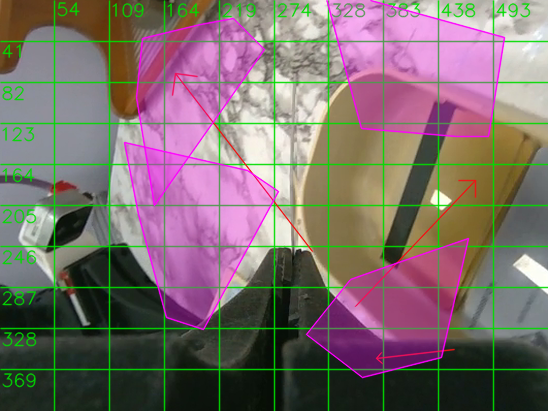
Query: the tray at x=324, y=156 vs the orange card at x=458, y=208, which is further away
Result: tray
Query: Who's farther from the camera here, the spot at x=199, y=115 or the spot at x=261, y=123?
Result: spot at x=199, y=115
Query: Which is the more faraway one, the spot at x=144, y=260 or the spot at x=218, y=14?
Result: spot at x=144, y=260
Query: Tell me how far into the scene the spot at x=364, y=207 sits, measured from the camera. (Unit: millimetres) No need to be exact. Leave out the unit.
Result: 245
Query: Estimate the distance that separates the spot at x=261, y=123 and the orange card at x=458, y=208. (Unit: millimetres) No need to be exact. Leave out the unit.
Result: 191
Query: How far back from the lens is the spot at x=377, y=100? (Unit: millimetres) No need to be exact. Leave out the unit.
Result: 216
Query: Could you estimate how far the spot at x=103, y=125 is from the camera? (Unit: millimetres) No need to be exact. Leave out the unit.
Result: 723
